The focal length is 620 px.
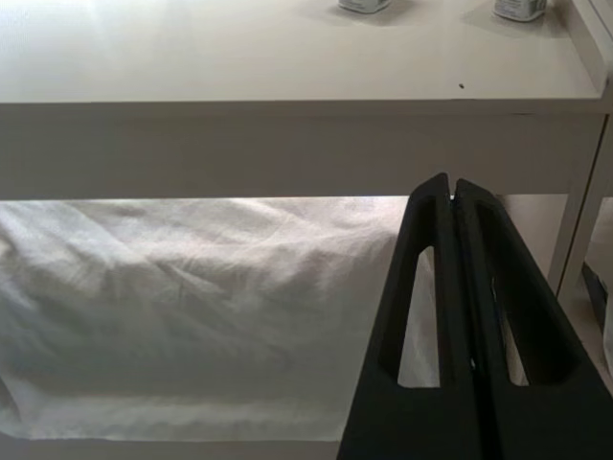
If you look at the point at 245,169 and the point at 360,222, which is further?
the point at 360,222

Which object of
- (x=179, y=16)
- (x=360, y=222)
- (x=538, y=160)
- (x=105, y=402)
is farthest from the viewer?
(x=105, y=402)

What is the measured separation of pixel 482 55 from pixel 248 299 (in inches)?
17.15

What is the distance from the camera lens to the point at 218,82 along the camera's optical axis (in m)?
0.498

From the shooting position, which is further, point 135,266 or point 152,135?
point 135,266

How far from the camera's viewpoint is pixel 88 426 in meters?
0.865

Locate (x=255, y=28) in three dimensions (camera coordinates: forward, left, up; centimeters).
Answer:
(56.6, 4.4, 18.0)

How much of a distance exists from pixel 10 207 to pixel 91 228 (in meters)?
0.109

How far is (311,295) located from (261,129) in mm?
337

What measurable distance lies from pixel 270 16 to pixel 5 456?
2.408 feet

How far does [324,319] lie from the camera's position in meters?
0.795

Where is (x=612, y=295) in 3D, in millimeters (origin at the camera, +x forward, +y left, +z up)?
(839, -436, -94)

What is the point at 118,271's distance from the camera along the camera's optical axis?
2.713 feet

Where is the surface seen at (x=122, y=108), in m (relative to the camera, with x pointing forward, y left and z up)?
(0.492, 0.136, 0.091)

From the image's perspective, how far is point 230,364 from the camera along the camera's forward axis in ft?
2.762

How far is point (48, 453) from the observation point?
924 millimetres

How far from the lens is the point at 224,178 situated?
0.533 metres

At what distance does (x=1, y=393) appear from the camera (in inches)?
34.94

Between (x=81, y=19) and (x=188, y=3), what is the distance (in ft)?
0.312

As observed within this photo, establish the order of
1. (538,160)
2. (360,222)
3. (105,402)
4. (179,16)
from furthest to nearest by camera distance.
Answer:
1. (105,402)
2. (360,222)
3. (179,16)
4. (538,160)

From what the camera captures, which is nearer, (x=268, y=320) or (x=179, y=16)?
(x=179, y=16)

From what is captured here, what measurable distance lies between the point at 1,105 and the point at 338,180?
10.20 inches

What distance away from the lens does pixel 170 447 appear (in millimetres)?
890
